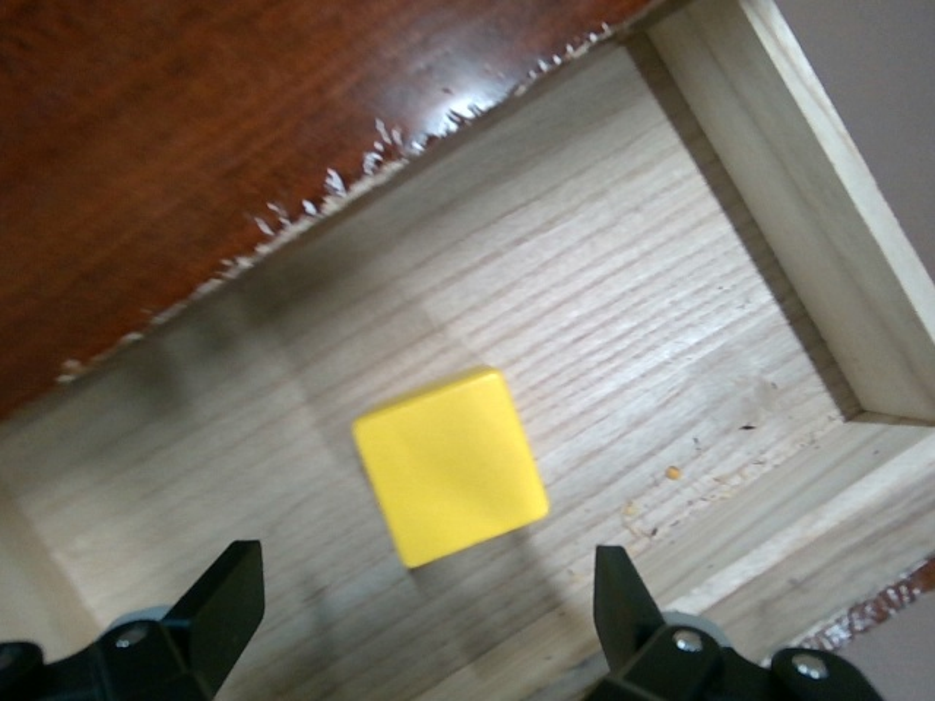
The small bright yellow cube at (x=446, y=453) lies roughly 31 mm from the fingertips.
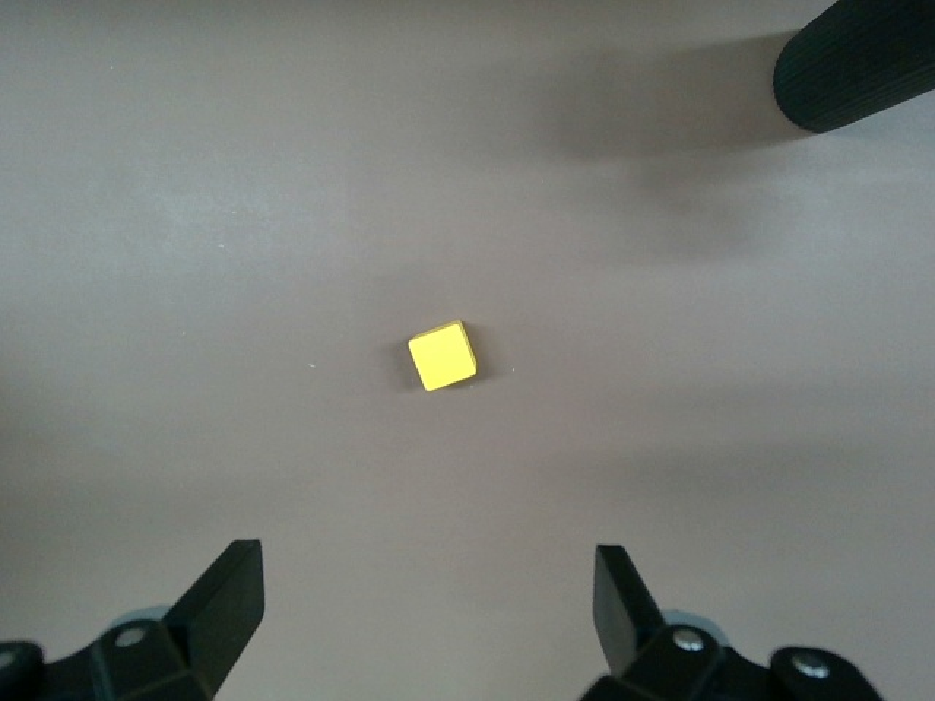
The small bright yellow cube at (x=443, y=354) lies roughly 344 mm from the fingertips.
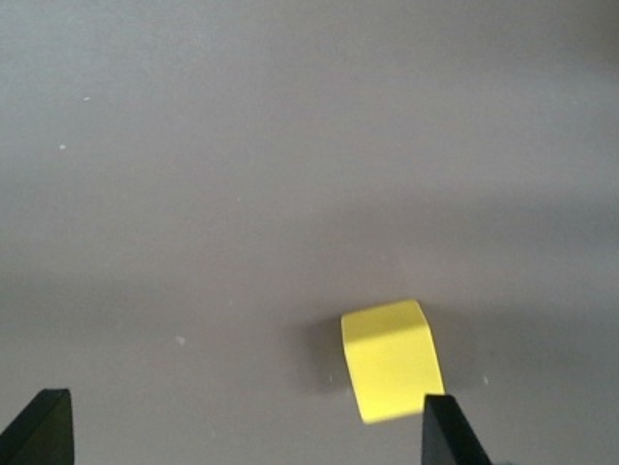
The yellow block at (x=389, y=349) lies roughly 184 mm from the fingertips.
